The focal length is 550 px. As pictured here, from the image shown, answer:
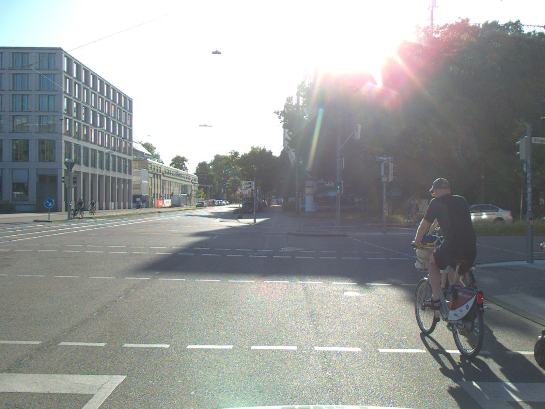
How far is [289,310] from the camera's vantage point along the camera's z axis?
802cm

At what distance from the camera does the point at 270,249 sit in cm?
1826

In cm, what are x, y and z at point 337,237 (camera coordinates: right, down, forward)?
(275, 132, 2315)

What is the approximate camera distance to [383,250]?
18.4 metres

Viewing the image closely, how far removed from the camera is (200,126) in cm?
5575

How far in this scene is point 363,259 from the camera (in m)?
15.5

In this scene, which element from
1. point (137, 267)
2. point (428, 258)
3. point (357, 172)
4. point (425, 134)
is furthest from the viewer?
point (357, 172)

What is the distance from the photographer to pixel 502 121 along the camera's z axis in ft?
137

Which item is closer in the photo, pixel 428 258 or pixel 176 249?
pixel 428 258

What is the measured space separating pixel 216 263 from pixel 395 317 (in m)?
7.16

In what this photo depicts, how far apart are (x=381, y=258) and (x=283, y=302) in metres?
7.67

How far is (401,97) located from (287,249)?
26848 millimetres

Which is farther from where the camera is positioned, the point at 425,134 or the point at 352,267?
the point at 425,134

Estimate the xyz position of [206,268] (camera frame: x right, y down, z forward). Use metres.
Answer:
(-1.55, 1.44, 13.00)

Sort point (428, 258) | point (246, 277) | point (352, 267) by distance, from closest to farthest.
1. point (428, 258)
2. point (246, 277)
3. point (352, 267)

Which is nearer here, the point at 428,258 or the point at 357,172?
the point at 428,258

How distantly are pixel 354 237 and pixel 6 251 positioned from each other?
517 inches

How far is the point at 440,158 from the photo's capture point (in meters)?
41.3

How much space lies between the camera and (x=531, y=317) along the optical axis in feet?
25.7

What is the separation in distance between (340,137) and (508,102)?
43.4 ft

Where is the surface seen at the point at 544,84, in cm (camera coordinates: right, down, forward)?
(2098, -888, 4161)

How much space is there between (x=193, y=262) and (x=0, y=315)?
698 centimetres

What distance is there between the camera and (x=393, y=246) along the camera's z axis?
19.5 metres
